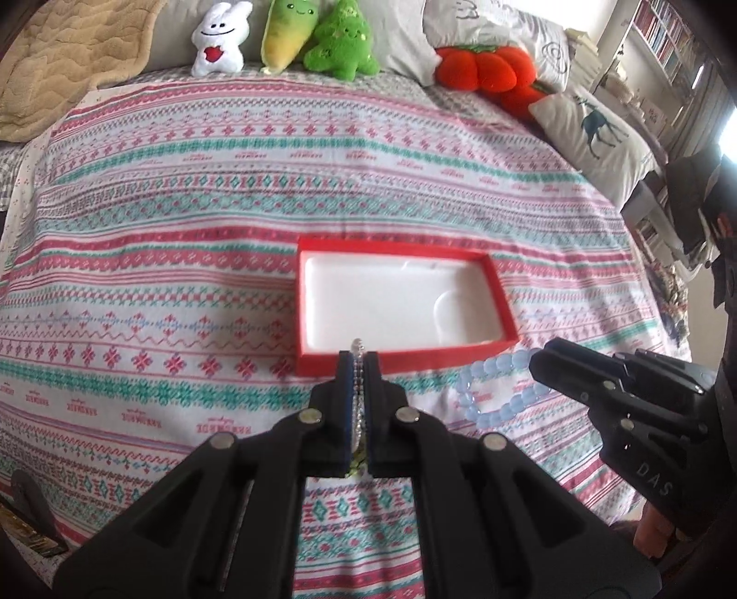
Seen from the camera, which is farther off, the surface at <267, 262> or the surface at <454, 241>?
Answer:
the surface at <454, 241>
Along the viewing direction, how far away is the surface at <412, 167> in millimetres?
Answer:
around 363 millimetres
From the camera, how far is the surface at <147, 171> in millimetres?
Answer:
around 253 millimetres
What's the depth to the surface at <413, 305> in millimetres?
Answer:
around 227 millimetres
How far off is the surface at <518, 91> from whoever took this picture in millimetres?
Answer:
around 567 millimetres
From where this photo was taken, how far away is the surface at <300, 383> in millimetres?
Answer:
around 212 millimetres
How far apart are the surface at <412, 167> and the surface at <147, 171> in real space, point to point in millimetres?
Answer:
around 349 millimetres
Let me check the distance from the surface at <454, 241> to the surface at <413, 305>. (in millimetres)
Answer:
around 125 millimetres
